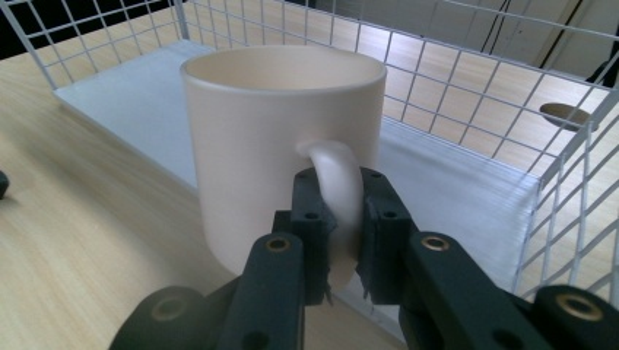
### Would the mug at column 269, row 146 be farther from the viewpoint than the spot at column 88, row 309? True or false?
False

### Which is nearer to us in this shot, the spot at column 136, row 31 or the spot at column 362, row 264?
The spot at column 362, row 264

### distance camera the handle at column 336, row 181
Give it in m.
0.083 metres

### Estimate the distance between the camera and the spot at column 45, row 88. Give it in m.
0.325 metres

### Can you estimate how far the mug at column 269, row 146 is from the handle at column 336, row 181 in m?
0.026 metres

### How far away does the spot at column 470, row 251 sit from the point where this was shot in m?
0.183 metres

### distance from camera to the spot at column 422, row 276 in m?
0.064 metres

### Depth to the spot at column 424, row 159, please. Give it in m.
0.239 metres

